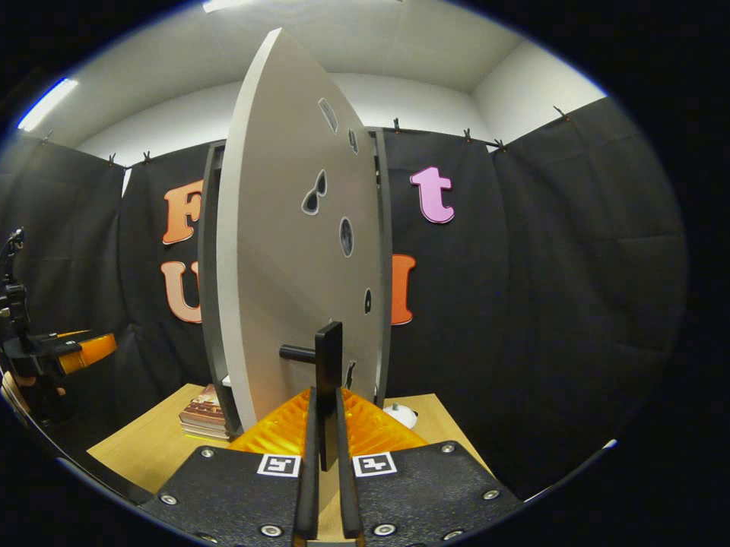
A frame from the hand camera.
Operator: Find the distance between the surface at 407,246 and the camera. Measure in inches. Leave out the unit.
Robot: 17.2
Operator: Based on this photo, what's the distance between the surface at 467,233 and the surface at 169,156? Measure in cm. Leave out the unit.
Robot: 110.4
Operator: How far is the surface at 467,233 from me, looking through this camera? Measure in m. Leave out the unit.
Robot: 0.447
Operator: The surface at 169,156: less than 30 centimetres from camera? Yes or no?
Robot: No
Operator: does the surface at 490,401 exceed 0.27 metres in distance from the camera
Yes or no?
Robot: Yes
